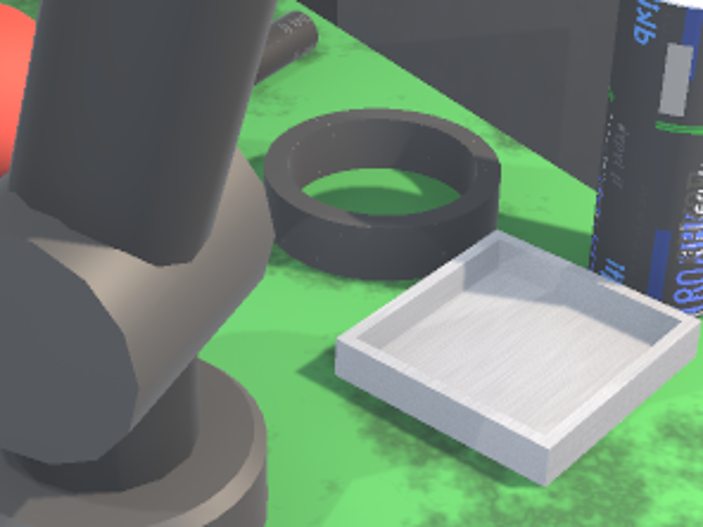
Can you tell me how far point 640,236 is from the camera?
61.5 centimetres

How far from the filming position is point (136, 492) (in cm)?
49.8

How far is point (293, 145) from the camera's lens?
691 mm

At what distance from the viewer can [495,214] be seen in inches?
26.59

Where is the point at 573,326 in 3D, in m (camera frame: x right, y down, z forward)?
(0.081, 0.023, 0.627)

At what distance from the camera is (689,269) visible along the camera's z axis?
2.032ft

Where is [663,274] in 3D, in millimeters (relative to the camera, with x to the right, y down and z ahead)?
(113, 4, 620)

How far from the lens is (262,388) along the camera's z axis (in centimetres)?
59.7

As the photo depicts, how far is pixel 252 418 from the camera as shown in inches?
20.77

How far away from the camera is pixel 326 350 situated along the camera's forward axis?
61.7 centimetres
